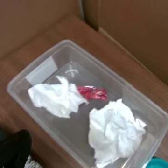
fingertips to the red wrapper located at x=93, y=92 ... 31 centimetres
